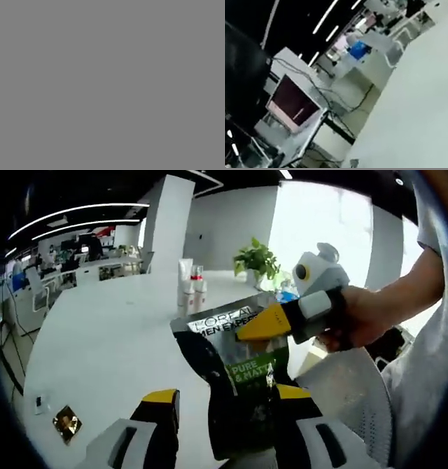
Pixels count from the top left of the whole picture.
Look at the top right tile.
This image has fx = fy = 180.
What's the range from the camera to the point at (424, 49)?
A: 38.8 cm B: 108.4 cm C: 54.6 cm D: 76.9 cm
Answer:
D
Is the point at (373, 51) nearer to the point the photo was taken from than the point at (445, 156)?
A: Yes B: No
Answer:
B
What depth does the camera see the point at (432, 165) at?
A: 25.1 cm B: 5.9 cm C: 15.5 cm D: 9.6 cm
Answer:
A
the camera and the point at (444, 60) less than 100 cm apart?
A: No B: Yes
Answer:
B
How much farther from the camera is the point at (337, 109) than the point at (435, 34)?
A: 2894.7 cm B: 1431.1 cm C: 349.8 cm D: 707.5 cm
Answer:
C
